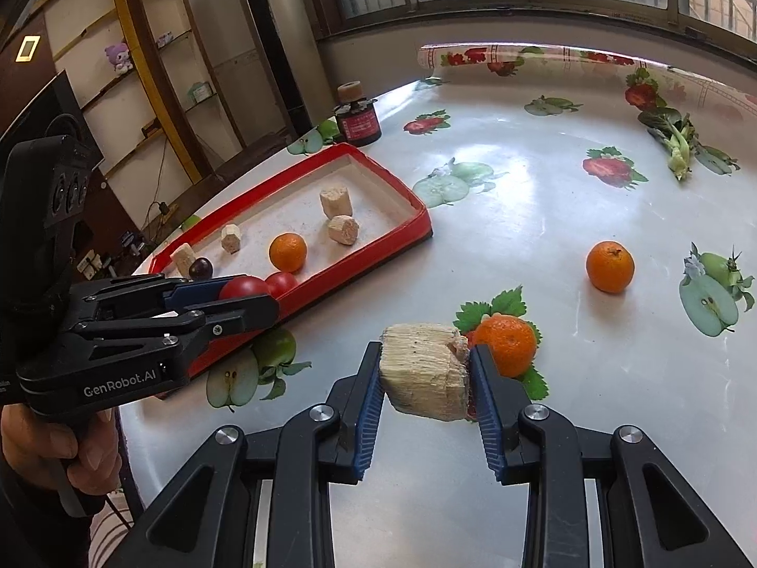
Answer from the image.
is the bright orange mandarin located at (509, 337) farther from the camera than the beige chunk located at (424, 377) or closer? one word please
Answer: farther
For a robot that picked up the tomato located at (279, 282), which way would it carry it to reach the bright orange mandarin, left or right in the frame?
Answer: right
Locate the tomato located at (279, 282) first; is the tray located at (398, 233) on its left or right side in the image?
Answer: right
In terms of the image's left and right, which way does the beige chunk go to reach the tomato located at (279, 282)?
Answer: left
